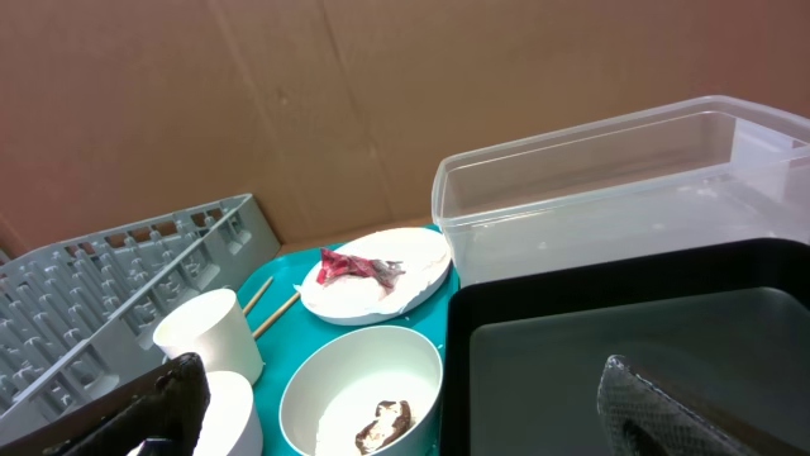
(1) would 100 mm of forward travel leave the gripper short of the teal tray at pixel 299,333
Solution: Yes
(2) How far are the fingers' ends from the black tray at pixel 729,286? [millimetres]
Solution: 359 mm
(3) Say whether the arm needs to shift left or right to align with the teal tray at pixel 299,333.
Solution: Left
